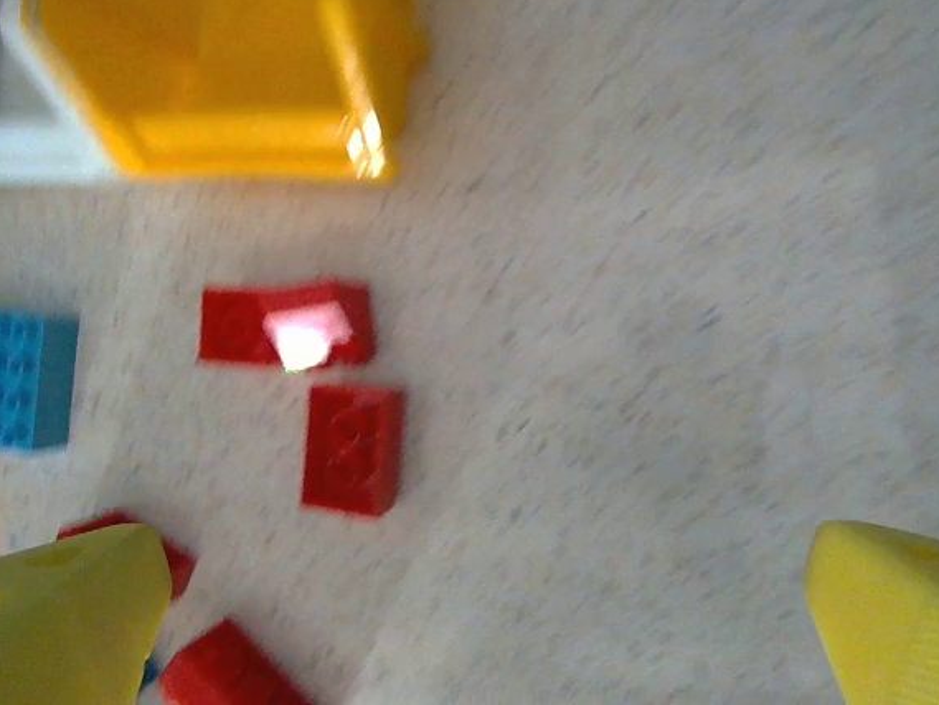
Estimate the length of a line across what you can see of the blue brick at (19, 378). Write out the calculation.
True size ≈ 6.1 cm
Edge pixels: (12, 450), (27, 314)
Size in pixels = √((27 - 12)² + (450 - 314)²) = 137 px
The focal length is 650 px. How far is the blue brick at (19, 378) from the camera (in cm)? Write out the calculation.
Depth = focal length · true size / size in pixels = 650 · 6.1 / 137 = 28.9 cm
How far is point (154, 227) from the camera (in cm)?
29.6
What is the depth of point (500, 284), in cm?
25.0
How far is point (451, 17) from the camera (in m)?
0.26
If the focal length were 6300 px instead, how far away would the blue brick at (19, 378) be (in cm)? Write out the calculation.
Depth = focal length · true size / size in pixels = 6300 · 6.1 / 137 = 280.5 cm
